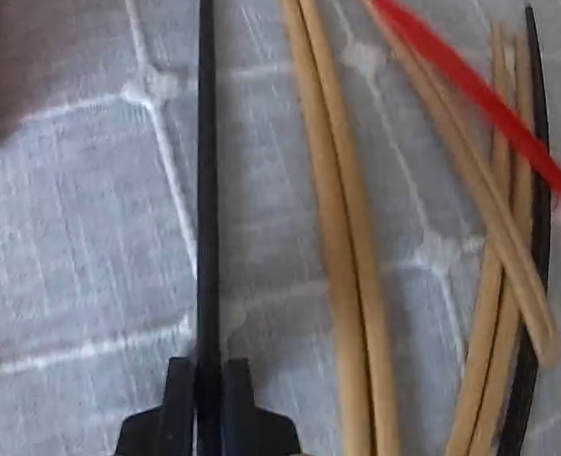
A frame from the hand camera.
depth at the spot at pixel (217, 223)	13.3 cm
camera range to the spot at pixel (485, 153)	16.4 cm
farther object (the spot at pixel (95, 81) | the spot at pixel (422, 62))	The spot at pixel (422, 62)
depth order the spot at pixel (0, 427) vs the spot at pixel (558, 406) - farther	The spot at pixel (558, 406)
